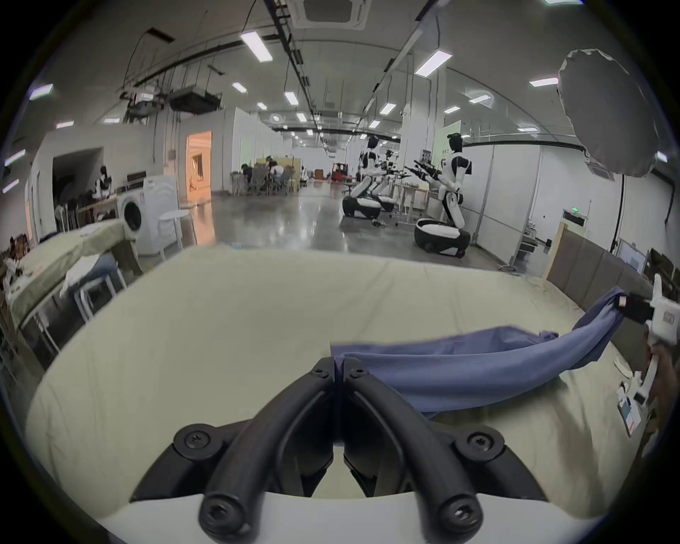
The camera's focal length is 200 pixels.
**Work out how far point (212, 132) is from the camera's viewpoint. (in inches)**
Roughly 188.6 in.

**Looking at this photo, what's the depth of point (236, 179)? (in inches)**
Close to 222.2 in.

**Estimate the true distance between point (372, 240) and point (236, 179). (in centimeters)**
roughly 558.3 cm

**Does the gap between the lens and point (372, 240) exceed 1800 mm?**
Yes

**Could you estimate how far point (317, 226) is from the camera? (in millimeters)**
Close to 3071 mm.

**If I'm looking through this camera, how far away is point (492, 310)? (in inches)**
Point (492, 310) sits about 20.0 in away.

